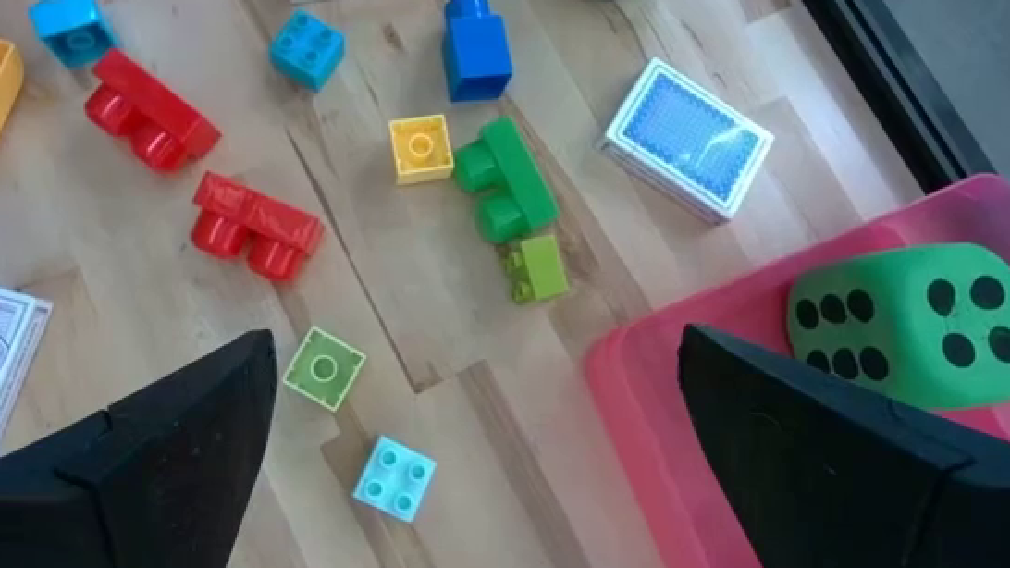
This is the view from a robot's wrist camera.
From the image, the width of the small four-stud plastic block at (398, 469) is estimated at 3.1 cm.
